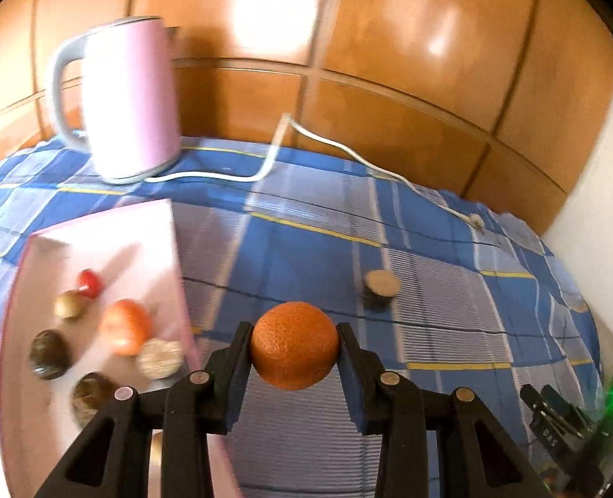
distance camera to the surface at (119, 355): 15 cm.
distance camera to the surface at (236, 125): 45 cm.
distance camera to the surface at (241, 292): 22 cm.
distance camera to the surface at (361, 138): 46 cm.
